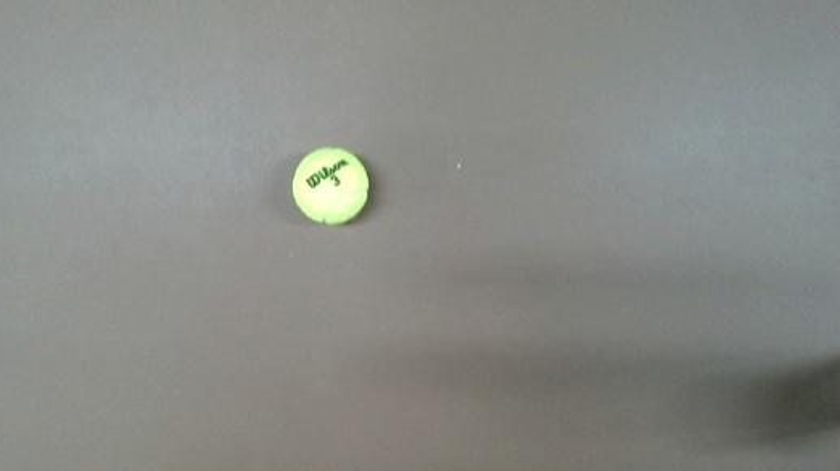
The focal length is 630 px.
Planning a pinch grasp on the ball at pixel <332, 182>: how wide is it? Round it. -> 7 cm
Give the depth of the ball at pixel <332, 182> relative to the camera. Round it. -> 54 cm
